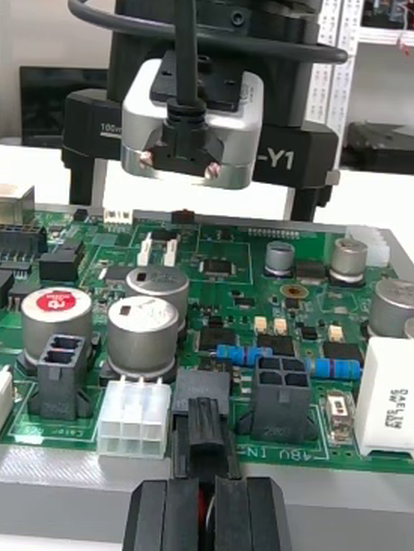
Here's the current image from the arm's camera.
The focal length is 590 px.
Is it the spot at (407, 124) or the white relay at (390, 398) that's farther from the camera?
The spot at (407, 124).
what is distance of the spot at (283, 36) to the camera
229 mm.
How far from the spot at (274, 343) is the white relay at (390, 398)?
47 mm.
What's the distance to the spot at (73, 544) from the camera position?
133 mm.
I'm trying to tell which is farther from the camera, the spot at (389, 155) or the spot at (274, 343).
The spot at (389, 155).
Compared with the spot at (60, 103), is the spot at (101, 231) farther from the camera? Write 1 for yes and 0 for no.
0
